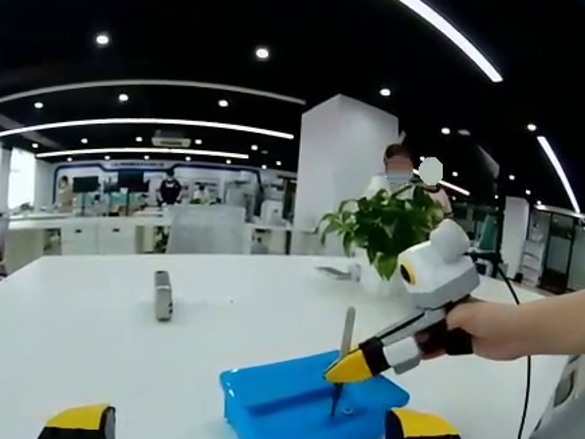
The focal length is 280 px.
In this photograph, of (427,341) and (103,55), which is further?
(103,55)

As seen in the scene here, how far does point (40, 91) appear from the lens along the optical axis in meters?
2.493

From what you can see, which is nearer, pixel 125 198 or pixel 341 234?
pixel 341 234

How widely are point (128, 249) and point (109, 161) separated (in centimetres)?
346.2

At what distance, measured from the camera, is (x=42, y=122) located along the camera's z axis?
3271 millimetres

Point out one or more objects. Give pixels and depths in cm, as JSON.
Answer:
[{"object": "potted plant", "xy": [385, 227], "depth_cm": 71.8}, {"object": "container", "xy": [278, 423], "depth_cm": 23.6}]

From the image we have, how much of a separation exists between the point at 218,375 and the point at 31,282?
634 millimetres

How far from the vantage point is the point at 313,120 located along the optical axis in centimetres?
373.7

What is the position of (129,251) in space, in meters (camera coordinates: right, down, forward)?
(-1.477, 0.250, 2.270)

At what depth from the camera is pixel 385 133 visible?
345.1cm

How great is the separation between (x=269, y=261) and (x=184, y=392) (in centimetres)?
83.9

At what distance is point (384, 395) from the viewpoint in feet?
0.830

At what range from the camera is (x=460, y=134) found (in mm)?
3781

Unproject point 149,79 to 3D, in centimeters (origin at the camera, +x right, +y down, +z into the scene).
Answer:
(-177.5, -196.1, 311.2)

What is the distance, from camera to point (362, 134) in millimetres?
3317

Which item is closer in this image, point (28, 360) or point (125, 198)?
point (28, 360)

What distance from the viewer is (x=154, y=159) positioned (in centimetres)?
479.4

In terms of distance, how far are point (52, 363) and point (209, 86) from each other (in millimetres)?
3890
